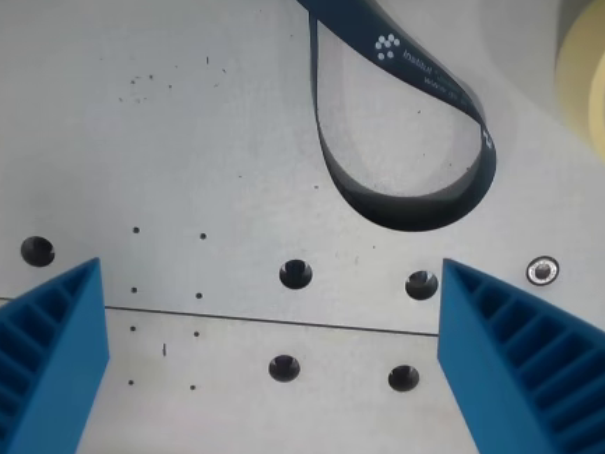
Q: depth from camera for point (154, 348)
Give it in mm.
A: 474mm.
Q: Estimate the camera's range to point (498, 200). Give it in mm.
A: 449mm.
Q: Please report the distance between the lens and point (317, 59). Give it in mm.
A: 416mm.
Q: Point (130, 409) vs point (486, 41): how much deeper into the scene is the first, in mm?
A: 71mm.
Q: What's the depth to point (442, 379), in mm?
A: 489mm.
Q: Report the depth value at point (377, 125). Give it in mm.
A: 429mm.
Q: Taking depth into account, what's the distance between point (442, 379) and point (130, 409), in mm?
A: 182mm.
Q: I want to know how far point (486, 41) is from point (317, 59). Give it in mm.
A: 81mm.
